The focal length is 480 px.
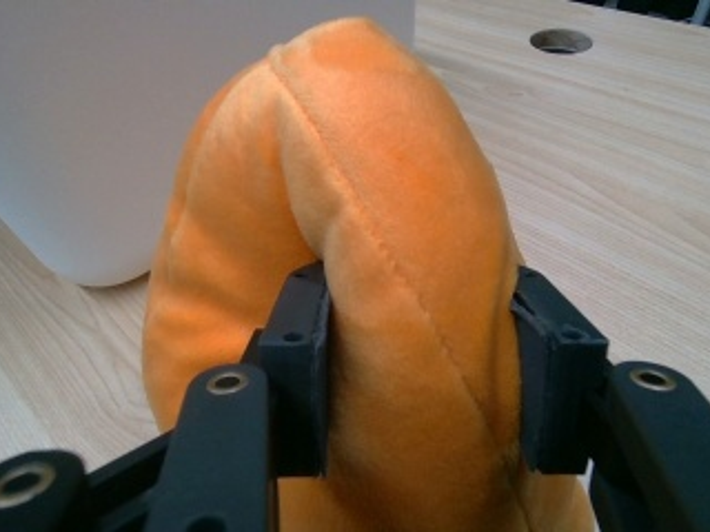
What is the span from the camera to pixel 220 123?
9.1 cm

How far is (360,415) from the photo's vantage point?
0.079m

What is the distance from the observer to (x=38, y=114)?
171 mm

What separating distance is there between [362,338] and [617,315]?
172 millimetres

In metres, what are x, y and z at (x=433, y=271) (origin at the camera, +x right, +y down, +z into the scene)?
(0.013, 0.001, 0.076)

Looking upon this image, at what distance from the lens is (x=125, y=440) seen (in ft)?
0.627

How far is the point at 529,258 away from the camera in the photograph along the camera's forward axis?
23.3 centimetres

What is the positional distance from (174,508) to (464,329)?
4.7 centimetres

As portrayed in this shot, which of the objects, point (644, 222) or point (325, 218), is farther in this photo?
point (644, 222)

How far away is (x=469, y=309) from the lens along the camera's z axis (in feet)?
0.252

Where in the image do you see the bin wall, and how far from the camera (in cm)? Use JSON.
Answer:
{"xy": [125, 109], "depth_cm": 18.8}

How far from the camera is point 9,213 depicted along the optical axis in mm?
204

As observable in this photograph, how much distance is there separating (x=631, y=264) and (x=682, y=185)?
0.243 ft

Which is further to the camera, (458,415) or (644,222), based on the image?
(644,222)

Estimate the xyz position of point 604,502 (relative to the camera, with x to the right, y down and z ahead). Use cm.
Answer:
(3.4, 3.3, 6.5)

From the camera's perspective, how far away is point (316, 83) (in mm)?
83

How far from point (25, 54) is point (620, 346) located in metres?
0.242

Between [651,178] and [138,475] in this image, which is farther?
[651,178]
